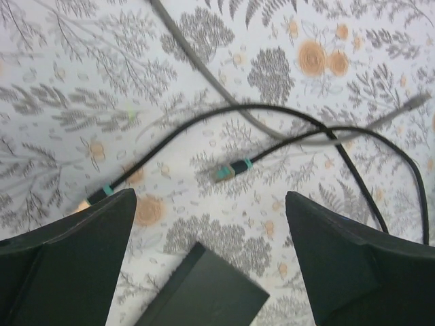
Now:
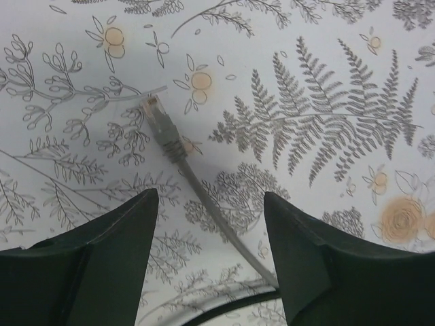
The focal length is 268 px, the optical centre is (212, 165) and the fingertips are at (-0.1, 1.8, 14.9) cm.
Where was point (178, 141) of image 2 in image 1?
out of view
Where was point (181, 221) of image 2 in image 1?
[159, 51]
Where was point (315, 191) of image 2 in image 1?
[251, 32]
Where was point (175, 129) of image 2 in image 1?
out of view
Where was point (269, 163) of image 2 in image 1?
[216, 7]
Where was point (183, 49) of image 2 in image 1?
out of view
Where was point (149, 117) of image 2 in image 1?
out of view
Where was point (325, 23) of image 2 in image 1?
out of view
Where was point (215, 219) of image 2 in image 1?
[184, 51]
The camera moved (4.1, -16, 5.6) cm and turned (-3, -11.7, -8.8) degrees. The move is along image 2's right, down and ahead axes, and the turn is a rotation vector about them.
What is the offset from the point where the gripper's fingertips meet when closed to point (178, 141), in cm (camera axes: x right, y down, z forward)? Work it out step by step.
Match in image 1: out of view, so can't triangulate
Depth by eye ≈ 17.0 cm
Right of the camera = (x − centre x) × depth / focal length = (178 − 212) × 17.0 / 268 = -2.2 cm
Down from the camera = (y − centre y) × depth / focal length = (141 − 165) × 17.0 / 268 = -1.5 cm
Offset = (right, down, depth) − fingertips = (-2.2, -1.5, 17.0) − (-0.1, 1.8, 14.9) = (-2.1, -3.3, 2.1) cm
Would closing now pinch that exact spot? no
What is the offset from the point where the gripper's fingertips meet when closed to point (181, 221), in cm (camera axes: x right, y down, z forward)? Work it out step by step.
Match in image 1: (159, 51)
Lens distortion: small
Corrected for the turn = (159, 51) rotated by (3, 11.7, 8.8) degrees = (233, 33)
Disparity in y = 33 − 221 = -188 px
Pixels from centre = 33 − 165 = -132 px
Depth = (focal length × move down − pixels from centre × move ahead) / disparity = (268 × (-16) − (-132) × 5.6) / (-188) = (-4288 − (-739.2)) / (-188) = -3548.8 / (-188) = 18.9 cm
Right of the camera = (x − centre x) × depth / focal length = (181 − 212) × 18.9 / 268 = -2.2 cm
Down from the camera = (y − centre y) × depth / focal length = (221 − 165) × 18.9 / 268 = 3.9 cm
Offset = (right, down, depth) − fingertips = (-2.2, 3.9, 18.9) − (-0.1, 1.8, 14.9) = (-2.1, 2.1, 4.0) cm
Would closing now pinch that exact spot? no
